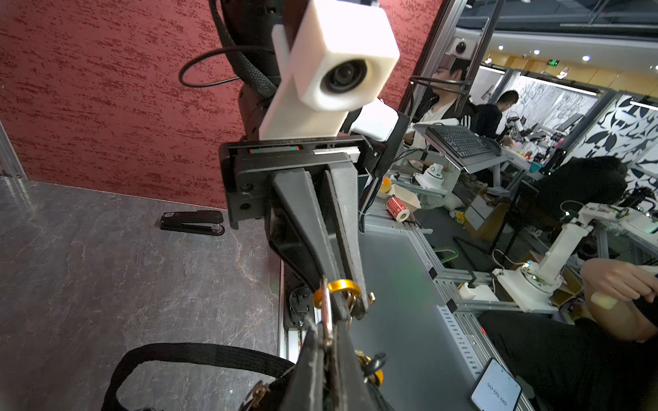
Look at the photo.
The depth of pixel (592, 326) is 0.710 m.
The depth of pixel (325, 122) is 0.143 m.
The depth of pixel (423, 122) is 0.681 m.
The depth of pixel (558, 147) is 2.427 m.
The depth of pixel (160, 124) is 0.618 m.
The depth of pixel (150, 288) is 0.485 m.
